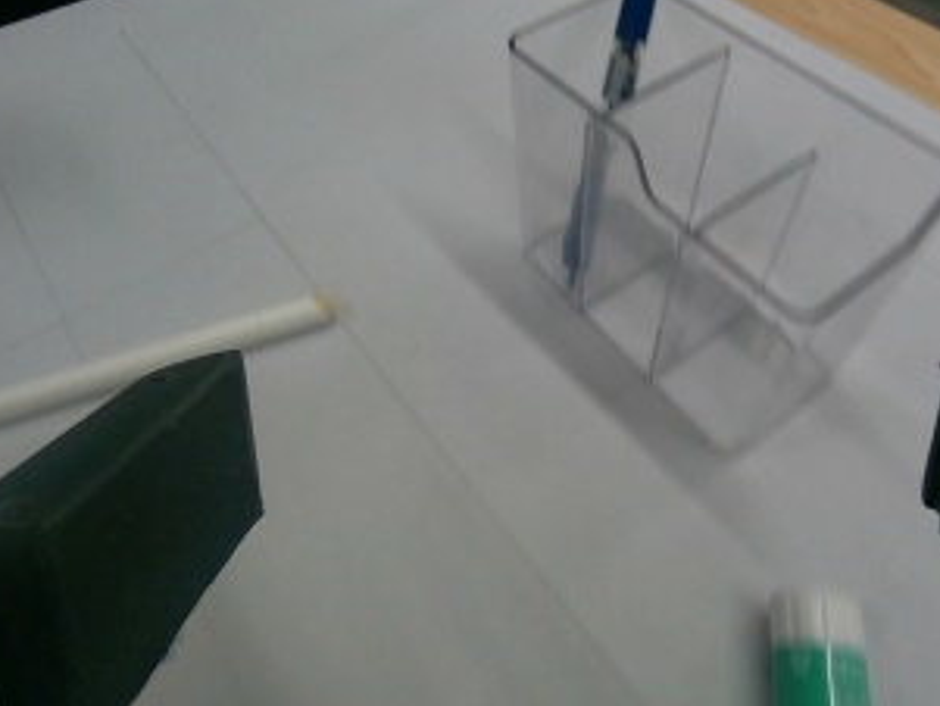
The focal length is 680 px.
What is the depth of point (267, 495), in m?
0.236
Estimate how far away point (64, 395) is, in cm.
25.8
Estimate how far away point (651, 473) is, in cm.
23.7
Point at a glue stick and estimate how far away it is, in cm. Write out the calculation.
Position in the image: (822, 648)
Opposite edges: (769, 648), (863, 648)
Apparent span = 863 - 769 = 94 px
Real span ≈ 2.4 cm
Distance from the camera = focal length · real span / apparent span = 680 · 2.4 / 94 = 17.4 cm
